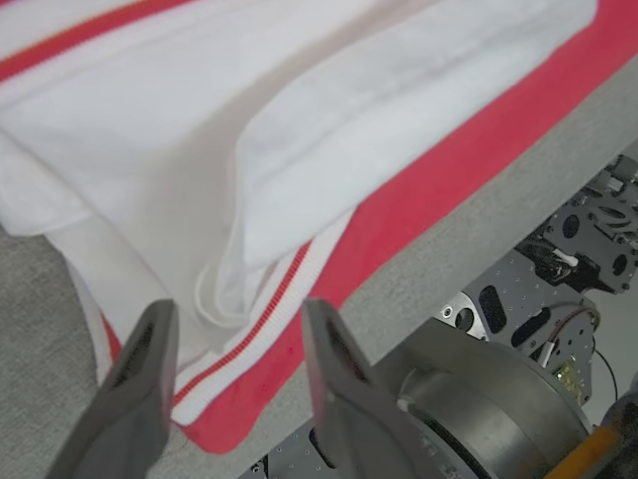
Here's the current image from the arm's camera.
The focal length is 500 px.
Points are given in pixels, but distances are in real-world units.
* **distance from the spot at [593, 141] to the spot at [13, 450]:** 0.281 m
* **the spot at [13, 450] z distance from camera:** 0.132 m
* **measured depth of the spot at [166, 96]:** 0.124 m
* **the spot at [302, 152] depth estimate:** 0.144 m
